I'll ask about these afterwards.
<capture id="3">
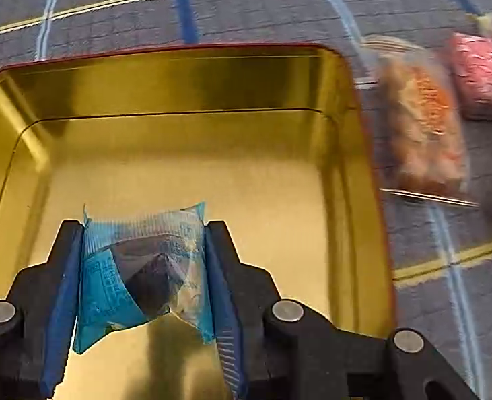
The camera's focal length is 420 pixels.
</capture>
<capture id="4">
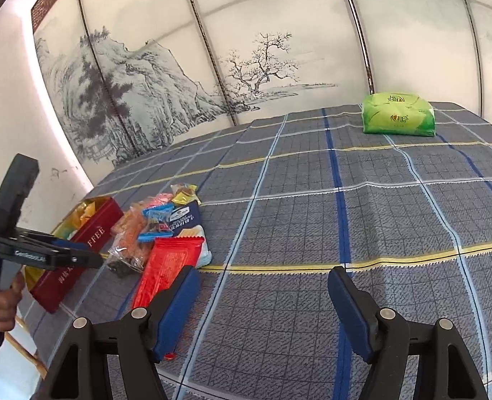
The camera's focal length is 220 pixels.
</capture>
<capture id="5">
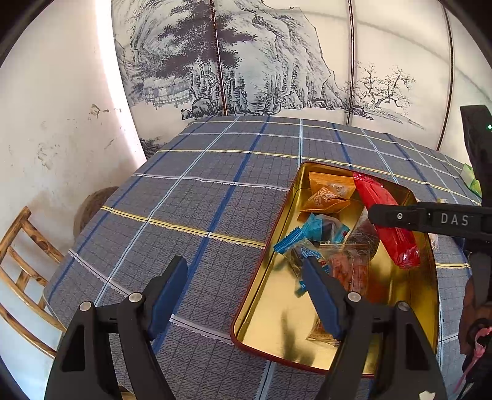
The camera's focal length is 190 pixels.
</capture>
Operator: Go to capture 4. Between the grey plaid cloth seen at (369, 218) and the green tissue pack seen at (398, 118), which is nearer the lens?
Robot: grey plaid cloth
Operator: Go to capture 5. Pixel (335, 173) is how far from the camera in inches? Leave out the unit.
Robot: 9.3
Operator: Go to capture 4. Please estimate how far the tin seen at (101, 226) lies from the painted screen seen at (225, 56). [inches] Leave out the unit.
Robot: 25.5
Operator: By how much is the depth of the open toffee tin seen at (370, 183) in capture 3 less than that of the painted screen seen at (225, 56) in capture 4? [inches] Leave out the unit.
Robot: 19.4
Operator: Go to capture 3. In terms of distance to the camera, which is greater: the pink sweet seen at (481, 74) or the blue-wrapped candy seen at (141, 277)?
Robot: pink sweet
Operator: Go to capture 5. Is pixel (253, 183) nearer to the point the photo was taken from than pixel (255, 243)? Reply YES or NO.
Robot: NO
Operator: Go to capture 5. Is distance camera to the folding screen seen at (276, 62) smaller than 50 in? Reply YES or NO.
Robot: YES
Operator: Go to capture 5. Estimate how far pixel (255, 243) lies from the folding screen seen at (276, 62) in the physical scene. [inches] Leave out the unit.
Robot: 25.5
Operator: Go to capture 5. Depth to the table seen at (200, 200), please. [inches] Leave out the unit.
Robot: 11.0
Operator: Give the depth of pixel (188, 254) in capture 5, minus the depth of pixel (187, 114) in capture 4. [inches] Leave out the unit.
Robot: -23.1
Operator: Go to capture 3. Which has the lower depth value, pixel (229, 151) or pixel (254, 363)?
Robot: pixel (254, 363)
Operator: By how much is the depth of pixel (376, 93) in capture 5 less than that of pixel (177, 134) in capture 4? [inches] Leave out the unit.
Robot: 14.4
